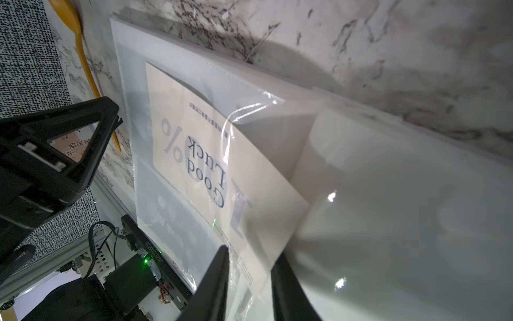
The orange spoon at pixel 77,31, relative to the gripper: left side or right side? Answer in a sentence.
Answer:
To grasp the orange spoon at pixel 77,31, the jaws have to slide left.
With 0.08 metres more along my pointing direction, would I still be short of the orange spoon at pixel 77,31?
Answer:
yes
